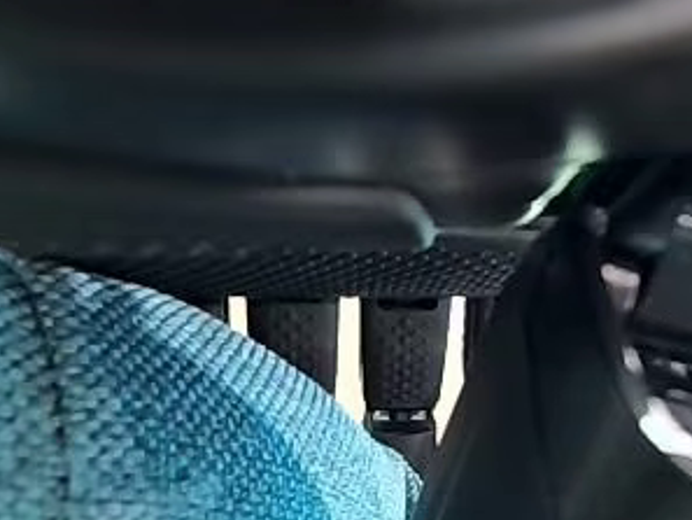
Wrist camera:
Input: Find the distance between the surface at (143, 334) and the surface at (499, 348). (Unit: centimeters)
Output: 4.0 centimeters
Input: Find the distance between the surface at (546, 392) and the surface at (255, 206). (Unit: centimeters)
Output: 3.0 centimeters
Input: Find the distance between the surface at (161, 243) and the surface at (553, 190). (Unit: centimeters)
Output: 3.5 centimeters
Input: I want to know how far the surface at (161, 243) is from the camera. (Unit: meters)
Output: 0.066 meters
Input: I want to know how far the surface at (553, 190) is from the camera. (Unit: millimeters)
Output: 63 millimeters
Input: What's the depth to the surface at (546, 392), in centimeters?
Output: 6.1 centimeters
